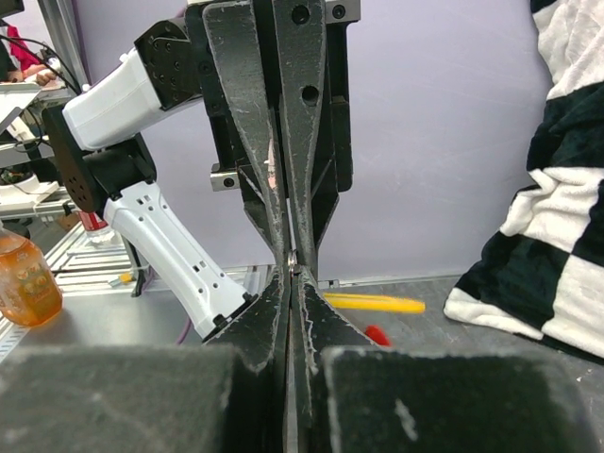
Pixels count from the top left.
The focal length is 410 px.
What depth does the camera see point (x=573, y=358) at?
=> Close to 54.8 centimetres.
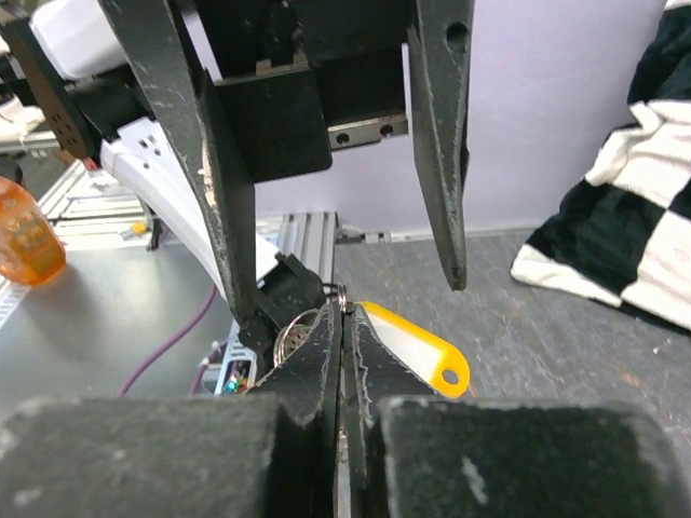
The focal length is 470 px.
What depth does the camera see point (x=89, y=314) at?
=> Close to 65.5 centimetres.
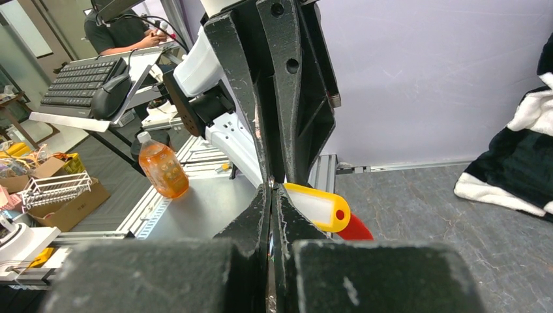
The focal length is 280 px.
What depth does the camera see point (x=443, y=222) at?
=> Close to 52.9 centimetres.
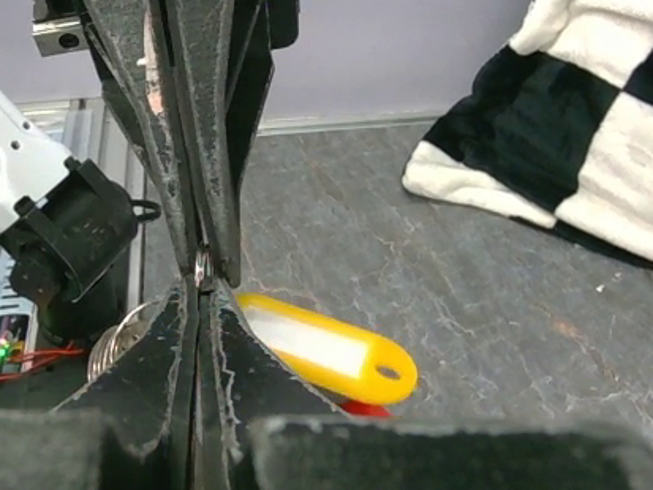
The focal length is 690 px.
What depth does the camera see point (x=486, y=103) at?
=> Close to 67.5 centimetres.
